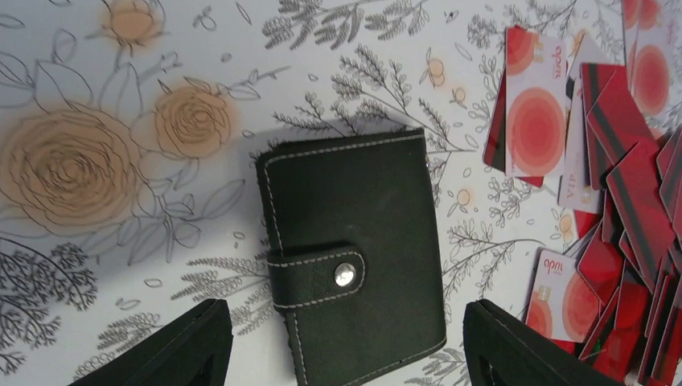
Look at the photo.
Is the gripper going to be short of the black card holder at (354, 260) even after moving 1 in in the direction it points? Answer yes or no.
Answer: Yes
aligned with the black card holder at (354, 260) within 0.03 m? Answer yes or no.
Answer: Yes
